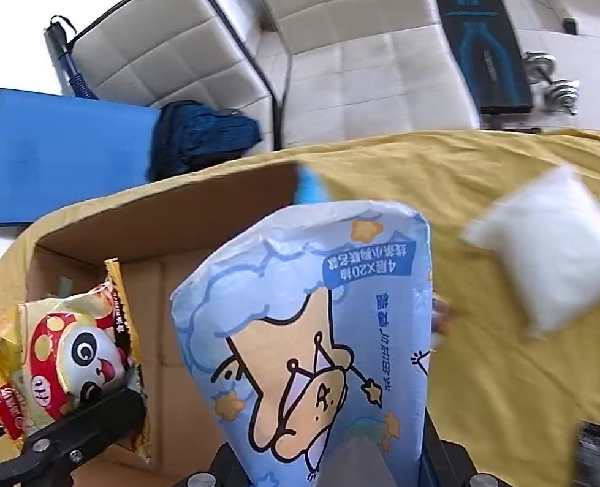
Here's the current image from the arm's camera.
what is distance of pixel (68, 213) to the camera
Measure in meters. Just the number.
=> 0.550
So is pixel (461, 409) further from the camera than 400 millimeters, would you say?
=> no
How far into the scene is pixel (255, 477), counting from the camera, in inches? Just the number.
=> 3.1
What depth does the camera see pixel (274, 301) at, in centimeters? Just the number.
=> 8.5
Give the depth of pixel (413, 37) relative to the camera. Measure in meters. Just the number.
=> 0.822
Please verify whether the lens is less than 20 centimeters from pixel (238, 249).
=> yes
